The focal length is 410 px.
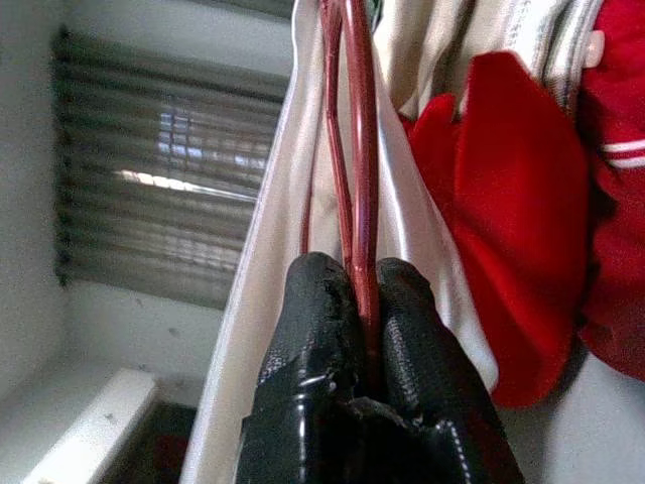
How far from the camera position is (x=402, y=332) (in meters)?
0.067

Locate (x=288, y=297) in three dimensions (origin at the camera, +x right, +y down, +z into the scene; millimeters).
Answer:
(-6, 11, 76)

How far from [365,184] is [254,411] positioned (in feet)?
0.134

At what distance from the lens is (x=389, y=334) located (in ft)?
0.224

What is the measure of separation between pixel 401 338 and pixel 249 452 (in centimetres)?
2.9

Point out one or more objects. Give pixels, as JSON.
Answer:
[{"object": "red wire", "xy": [355, 151]}]

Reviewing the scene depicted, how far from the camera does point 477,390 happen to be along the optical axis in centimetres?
6.2

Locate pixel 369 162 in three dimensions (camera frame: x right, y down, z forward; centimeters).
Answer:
(0.9, -1.3, 7.2)

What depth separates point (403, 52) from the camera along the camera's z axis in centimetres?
27.0

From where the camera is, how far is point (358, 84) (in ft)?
0.254

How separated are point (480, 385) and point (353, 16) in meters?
0.071

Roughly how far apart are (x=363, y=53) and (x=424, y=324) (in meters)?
0.052

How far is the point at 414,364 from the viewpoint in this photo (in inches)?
2.45

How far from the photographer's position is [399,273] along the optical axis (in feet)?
0.267

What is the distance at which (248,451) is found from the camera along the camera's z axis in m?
0.059
